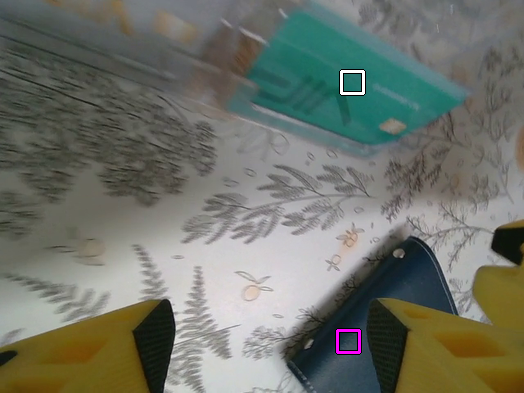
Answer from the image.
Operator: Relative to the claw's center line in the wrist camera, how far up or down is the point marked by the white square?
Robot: up 5.8 cm
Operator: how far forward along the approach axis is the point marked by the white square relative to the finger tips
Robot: 5.9 cm
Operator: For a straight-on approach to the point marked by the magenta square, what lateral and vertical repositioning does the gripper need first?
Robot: right 4.2 cm, down 7.0 cm
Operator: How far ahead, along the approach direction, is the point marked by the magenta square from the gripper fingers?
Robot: 4.8 cm
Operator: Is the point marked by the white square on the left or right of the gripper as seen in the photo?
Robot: right
